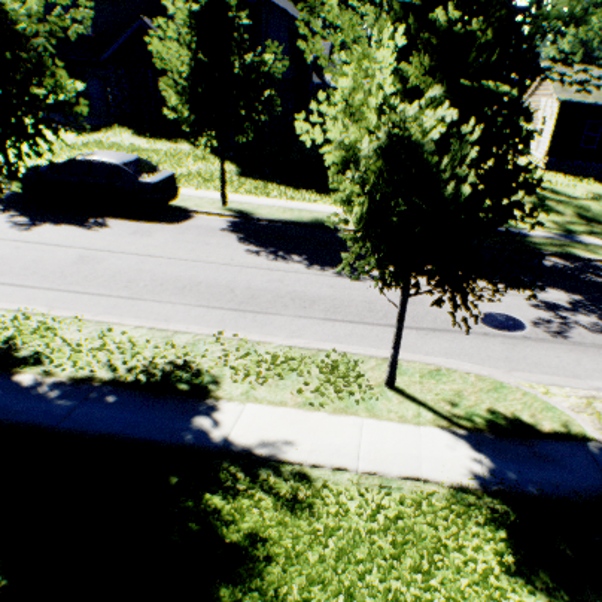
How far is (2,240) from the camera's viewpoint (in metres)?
13.9

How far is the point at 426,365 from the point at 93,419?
17.5 feet

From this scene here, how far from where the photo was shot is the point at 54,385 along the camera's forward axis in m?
7.50

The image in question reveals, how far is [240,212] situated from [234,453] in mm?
13035

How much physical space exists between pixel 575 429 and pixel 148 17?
33557 millimetres

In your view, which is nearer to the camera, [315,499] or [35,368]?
[315,499]

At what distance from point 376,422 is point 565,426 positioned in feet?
9.79

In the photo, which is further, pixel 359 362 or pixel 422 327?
pixel 422 327

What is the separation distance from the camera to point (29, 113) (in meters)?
8.02

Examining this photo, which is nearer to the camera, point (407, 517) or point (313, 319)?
point (407, 517)

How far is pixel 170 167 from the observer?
24.9 metres

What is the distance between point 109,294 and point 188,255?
10.0 ft

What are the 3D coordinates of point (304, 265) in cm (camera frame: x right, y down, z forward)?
(18, -88, 1338)

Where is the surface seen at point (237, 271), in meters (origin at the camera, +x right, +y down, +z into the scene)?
(-1.53, -0.65, 12.66)

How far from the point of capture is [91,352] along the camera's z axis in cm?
836

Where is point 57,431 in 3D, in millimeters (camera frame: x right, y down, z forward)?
(-3119, 1744, 6500)

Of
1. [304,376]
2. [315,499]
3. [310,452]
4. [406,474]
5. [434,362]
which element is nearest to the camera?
[315,499]

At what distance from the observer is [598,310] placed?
37.5ft

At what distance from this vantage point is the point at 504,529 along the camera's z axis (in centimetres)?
481

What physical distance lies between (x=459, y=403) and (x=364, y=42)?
17.0 ft

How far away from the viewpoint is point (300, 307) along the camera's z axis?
10.8 meters

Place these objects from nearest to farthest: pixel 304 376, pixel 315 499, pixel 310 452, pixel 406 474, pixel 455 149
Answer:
1. pixel 455 149
2. pixel 315 499
3. pixel 406 474
4. pixel 310 452
5. pixel 304 376

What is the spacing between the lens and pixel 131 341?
8.74 m
